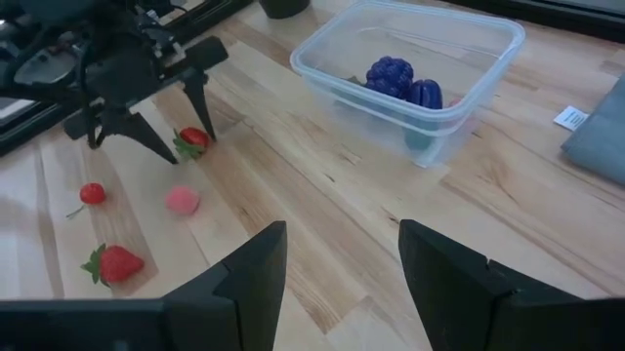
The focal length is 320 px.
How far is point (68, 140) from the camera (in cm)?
48.6
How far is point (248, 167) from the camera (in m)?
0.351
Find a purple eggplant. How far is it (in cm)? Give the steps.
Location: (424, 92)
Edge pixels: (410, 90), (441, 96)
Apparent span = √((441 - 410)² + (96 - 90)²) = 32 px
Physical span ≈ 2.9 cm
Depth = focal length · physical span / apparent span = 320 · 2.9 / 32 = 29.0 cm
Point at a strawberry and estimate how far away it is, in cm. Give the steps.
Location: (113, 263)
Edge pixels: (99, 248), (124, 279)
Apparent span = √((124 - 99)² + (279 - 248)²) = 40 px
Physical span ≈ 3.8 cm
Depth = focal length · physical span / apparent span = 320 · 3.8 / 40 = 30.4 cm
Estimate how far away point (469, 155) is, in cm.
28.8
